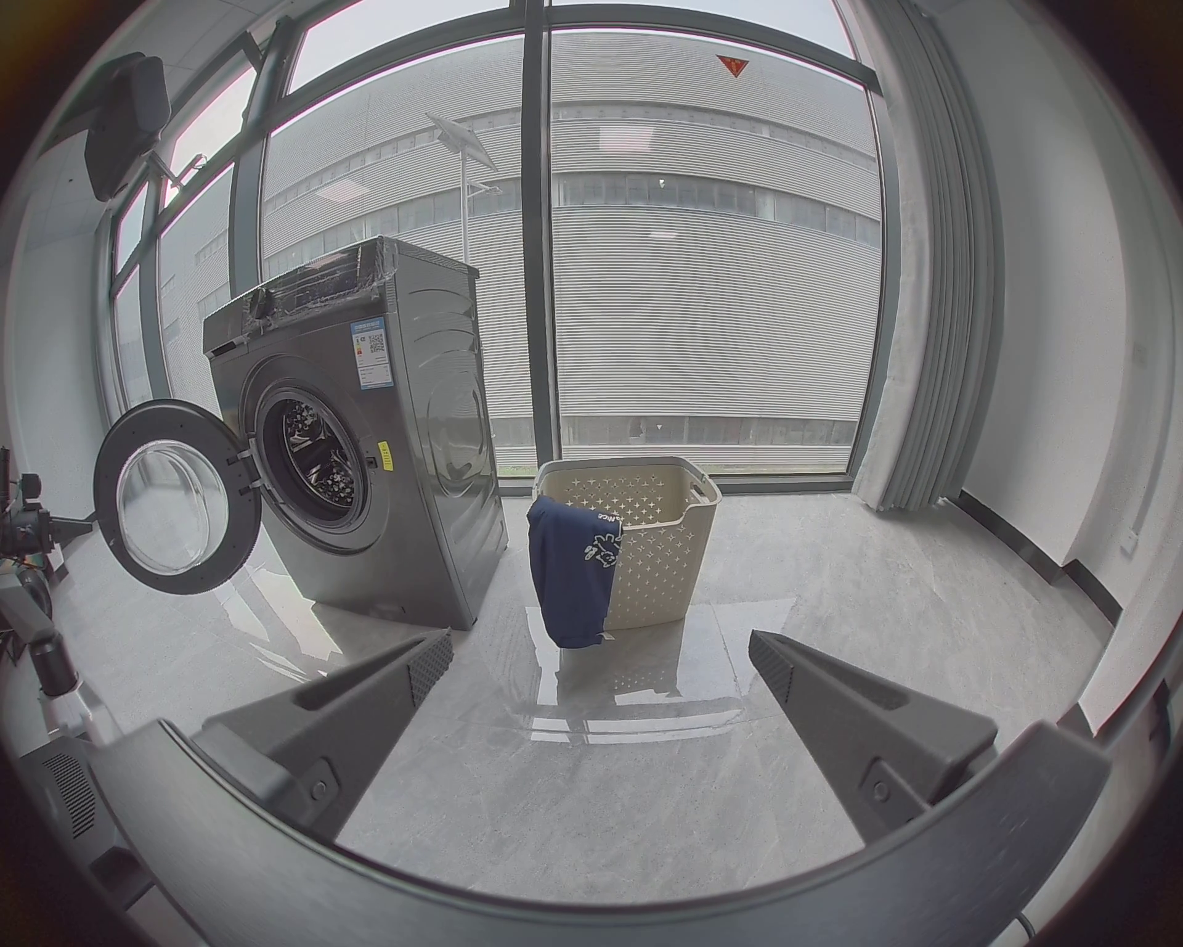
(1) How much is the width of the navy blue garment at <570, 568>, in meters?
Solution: 0.16 m or so.
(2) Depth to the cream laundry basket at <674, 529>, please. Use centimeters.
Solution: That's 60 cm.
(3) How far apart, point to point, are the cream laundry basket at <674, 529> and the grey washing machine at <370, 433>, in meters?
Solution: They're about 0.58 m apart.
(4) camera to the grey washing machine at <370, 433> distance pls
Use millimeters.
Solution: 484 mm or so.
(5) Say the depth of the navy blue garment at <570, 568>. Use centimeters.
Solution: Approximately 55 cm.
